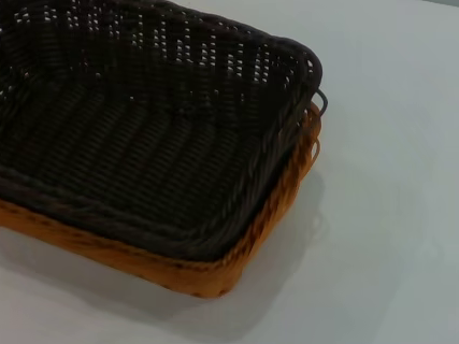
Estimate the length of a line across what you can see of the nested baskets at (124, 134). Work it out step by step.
Real span: about 23.1 cm
Endpoints: (85, 256), (168, 2)
Span in pixels = sqrt((168 - 85)^2 + (256 - 2)^2) = 267 px
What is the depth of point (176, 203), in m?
0.581
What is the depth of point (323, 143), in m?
0.634
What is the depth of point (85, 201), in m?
0.469
